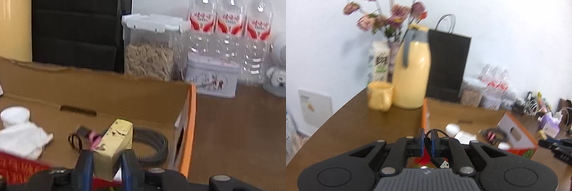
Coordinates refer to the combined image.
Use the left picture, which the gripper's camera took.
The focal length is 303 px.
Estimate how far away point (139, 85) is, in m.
0.418
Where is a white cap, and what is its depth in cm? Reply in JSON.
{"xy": [14, 116], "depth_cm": 39.5}
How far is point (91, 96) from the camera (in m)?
0.444
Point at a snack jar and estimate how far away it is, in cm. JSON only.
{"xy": [149, 48], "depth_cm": 56.8}
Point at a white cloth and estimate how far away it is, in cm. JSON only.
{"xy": [17, 140], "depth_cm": 34.7}
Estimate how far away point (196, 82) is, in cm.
55.5
